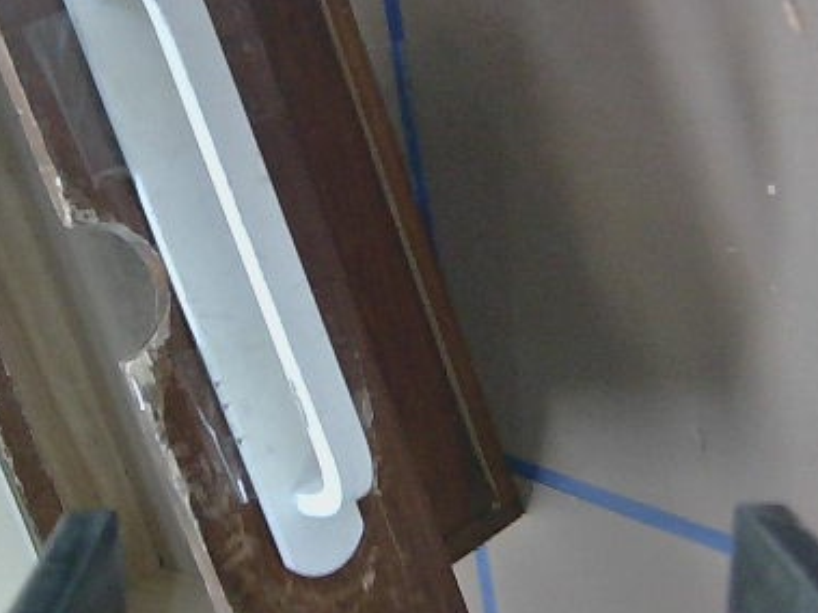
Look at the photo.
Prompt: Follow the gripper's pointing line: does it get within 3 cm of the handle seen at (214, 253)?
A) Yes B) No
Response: B

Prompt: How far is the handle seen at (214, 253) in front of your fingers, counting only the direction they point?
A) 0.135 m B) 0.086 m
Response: A

